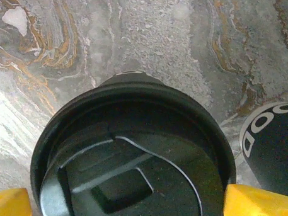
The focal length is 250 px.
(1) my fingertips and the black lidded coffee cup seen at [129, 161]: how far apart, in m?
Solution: 0.017 m
